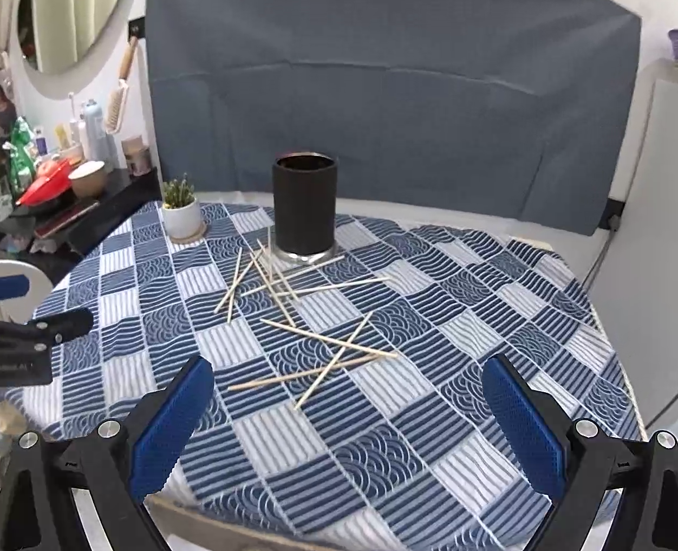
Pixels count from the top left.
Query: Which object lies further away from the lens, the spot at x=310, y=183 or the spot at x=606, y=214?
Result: spot at x=606, y=214
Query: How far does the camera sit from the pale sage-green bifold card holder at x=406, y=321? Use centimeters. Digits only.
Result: pale sage-green bifold card holder not found
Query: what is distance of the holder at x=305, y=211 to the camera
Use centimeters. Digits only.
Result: 51.9
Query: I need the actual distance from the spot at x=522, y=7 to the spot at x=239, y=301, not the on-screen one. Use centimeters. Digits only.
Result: 78.1
